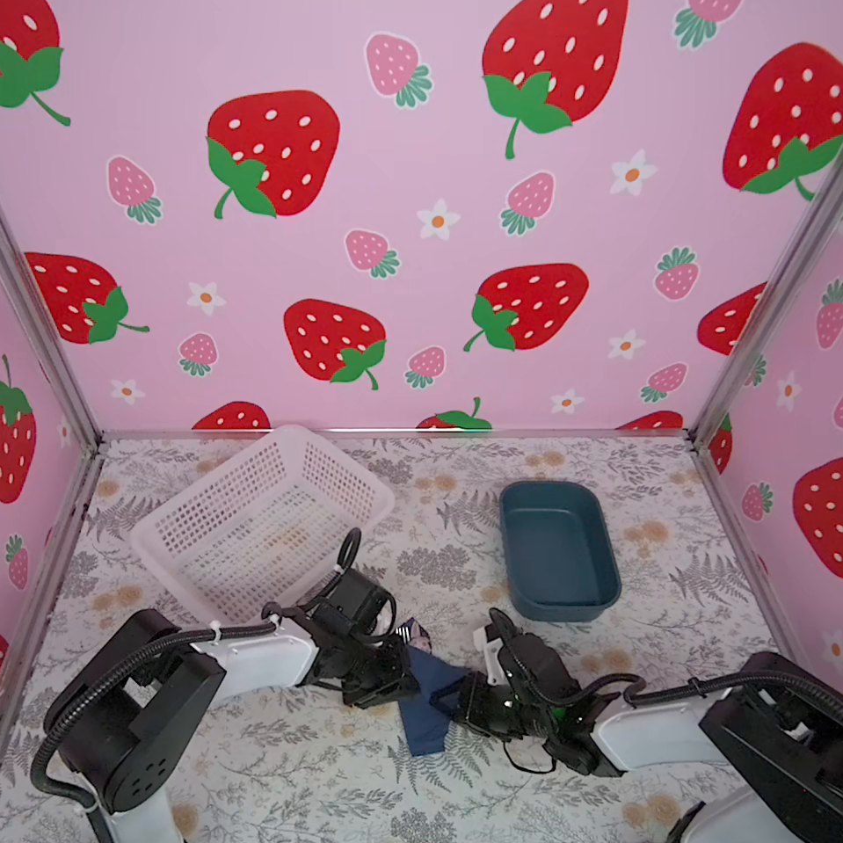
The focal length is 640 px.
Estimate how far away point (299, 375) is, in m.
1.173
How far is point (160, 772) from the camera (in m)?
0.500
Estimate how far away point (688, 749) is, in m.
0.565
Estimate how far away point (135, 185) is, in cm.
92.1
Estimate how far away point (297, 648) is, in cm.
64.5
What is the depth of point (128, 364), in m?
1.146
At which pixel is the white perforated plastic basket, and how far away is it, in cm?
(253, 537), 107.9 cm
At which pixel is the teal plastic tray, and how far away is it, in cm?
(555, 539), 108.4 cm
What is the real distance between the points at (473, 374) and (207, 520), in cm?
54.2
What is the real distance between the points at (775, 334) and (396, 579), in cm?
75.4
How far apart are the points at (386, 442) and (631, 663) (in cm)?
57.6
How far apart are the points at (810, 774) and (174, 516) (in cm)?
84.6
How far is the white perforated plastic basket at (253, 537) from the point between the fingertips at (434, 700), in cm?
40.0
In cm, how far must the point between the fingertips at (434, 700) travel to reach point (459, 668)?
6.1
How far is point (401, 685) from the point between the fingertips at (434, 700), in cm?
10.5
